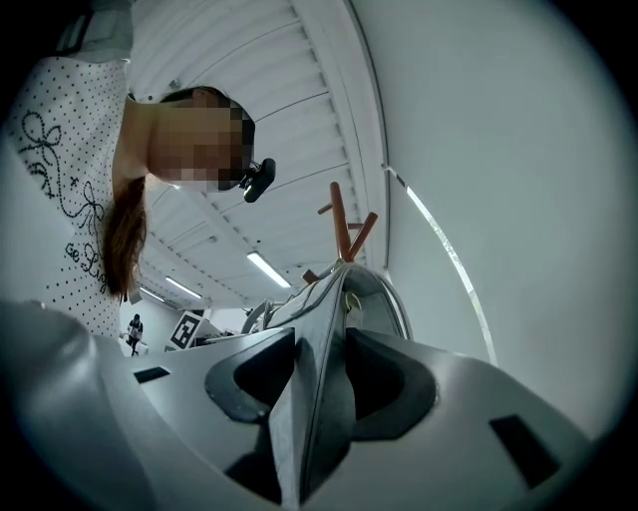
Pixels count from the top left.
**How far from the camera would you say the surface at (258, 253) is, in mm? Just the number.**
2093

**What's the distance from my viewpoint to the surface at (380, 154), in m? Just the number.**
1.091

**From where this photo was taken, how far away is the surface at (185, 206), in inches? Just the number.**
66.4

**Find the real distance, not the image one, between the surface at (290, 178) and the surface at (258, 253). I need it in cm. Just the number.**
113.5

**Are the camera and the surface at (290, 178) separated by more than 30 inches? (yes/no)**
yes

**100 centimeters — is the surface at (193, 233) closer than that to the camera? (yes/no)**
no

